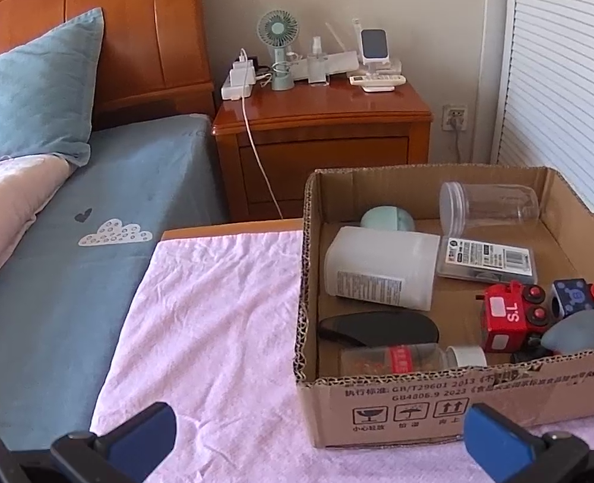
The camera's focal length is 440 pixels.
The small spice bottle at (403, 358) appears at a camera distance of 250 mm.
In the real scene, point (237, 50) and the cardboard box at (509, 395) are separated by 1178 mm, point to point.
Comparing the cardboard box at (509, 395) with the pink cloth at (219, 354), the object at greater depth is the pink cloth.
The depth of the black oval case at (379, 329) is 309 mm.
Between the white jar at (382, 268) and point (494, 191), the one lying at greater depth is point (494, 191).
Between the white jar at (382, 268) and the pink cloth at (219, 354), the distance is 146 mm.
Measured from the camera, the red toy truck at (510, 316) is 284 mm away.
